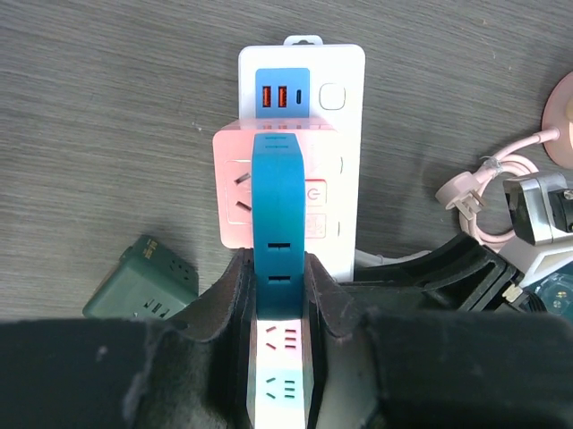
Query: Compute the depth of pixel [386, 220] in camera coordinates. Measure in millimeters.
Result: About 329 mm.
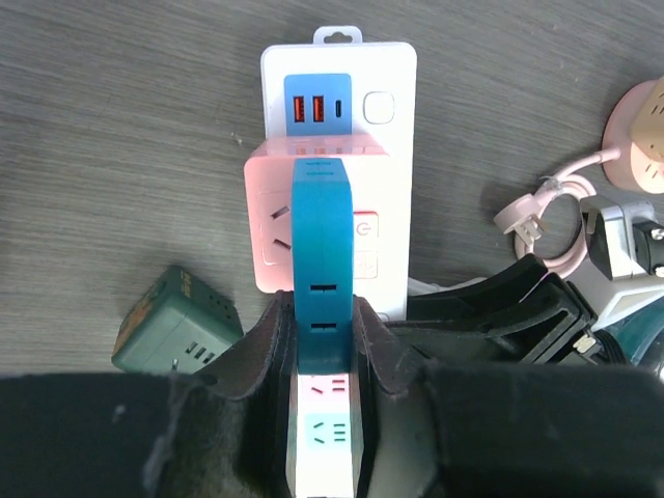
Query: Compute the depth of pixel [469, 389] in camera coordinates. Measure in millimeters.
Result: About 33 mm.
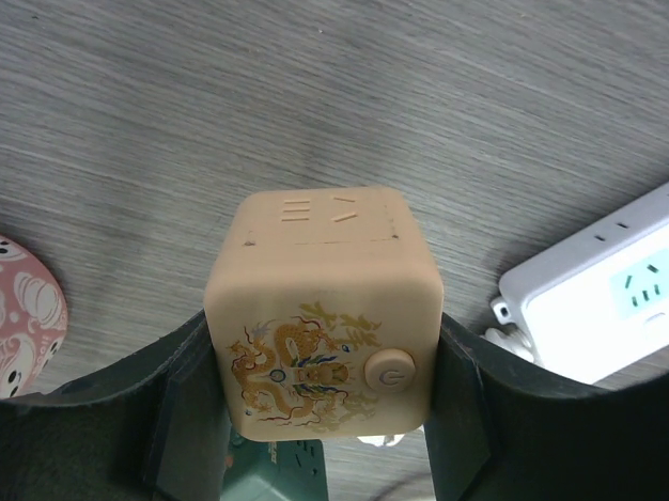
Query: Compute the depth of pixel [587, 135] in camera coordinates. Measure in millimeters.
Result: About 211 mm.
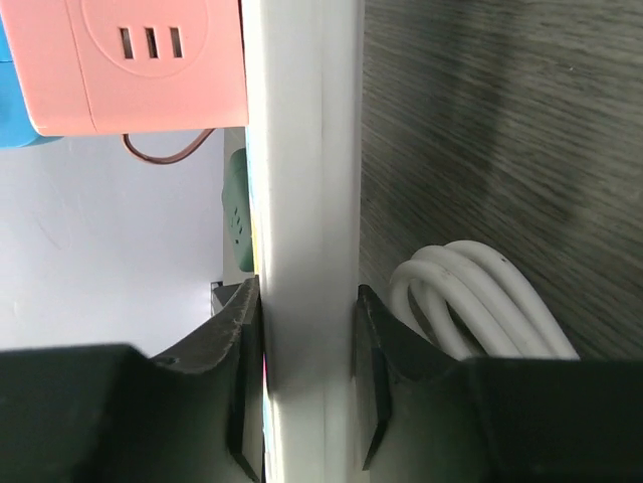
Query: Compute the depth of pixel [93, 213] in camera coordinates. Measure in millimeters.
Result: About 528 mm.
